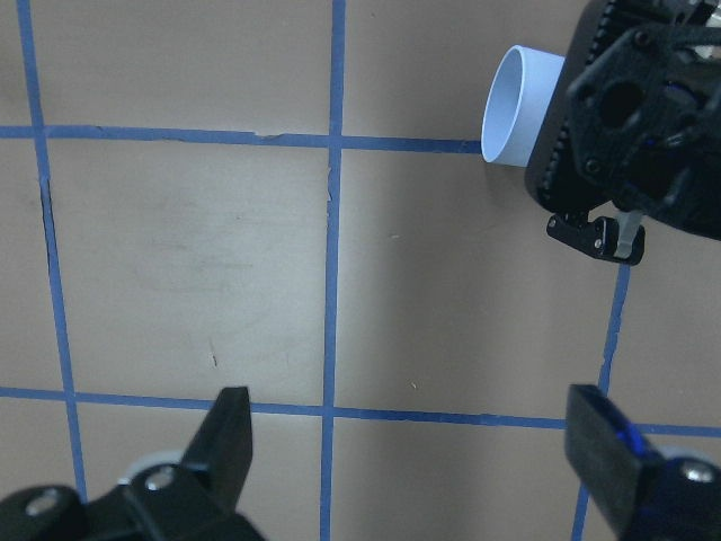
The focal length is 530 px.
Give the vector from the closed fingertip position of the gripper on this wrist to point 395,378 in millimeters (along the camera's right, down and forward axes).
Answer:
(12, 58, 304)

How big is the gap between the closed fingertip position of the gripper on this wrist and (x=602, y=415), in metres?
0.06

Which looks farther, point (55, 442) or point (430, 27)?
point (55, 442)

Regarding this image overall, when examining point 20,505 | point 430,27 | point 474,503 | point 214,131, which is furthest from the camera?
point 474,503

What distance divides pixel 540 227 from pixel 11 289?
45.3cm

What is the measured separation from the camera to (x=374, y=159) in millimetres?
415

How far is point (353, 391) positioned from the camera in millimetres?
469

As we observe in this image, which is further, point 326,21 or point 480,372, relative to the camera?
point 480,372

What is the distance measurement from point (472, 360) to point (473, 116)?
0.665ft

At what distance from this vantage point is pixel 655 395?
456 millimetres

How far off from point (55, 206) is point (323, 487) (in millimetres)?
343

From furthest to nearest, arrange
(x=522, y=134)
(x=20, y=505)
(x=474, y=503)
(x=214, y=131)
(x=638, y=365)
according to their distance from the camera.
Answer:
(x=474, y=503), (x=638, y=365), (x=214, y=131), (x=522, y=134), (x=20, y=505)

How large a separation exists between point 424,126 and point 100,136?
0.843 ft

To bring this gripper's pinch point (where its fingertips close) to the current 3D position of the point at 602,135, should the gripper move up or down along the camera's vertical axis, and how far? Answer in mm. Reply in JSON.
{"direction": "up", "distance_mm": 88}

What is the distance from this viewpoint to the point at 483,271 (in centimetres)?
43.5

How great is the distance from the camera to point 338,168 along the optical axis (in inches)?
16.47

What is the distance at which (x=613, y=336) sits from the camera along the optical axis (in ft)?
1.46

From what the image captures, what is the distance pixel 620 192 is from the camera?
8.07 inches

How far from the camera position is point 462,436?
0.48 metres

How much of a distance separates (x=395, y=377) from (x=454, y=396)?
0.180ft

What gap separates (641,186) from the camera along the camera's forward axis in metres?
0.20

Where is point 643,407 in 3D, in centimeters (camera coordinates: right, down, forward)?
(24.0, 12.2, 46.0)

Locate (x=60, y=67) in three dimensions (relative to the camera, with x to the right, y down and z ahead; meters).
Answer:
(-0.240, -0.157, 0.407)

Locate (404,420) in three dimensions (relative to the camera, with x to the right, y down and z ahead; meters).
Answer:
(0.032, 0.137, 0.475)

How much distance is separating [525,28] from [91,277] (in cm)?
40.3

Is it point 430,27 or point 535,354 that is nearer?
point 430,27

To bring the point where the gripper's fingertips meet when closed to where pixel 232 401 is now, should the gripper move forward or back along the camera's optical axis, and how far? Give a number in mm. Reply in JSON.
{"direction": "back", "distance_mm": 27}
